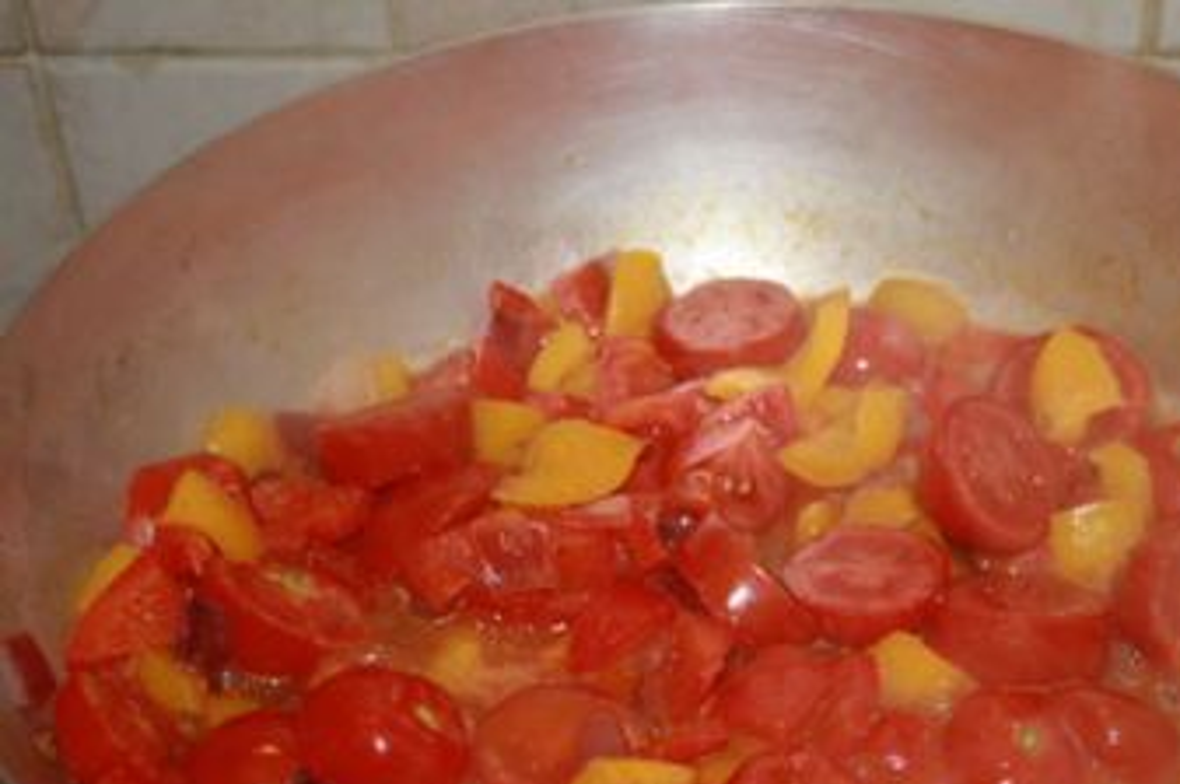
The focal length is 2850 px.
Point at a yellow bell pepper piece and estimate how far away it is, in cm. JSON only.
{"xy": [572, 463], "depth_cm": 64.0}
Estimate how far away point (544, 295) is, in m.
0.69
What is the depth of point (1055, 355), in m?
0.66
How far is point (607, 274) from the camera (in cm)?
68.8
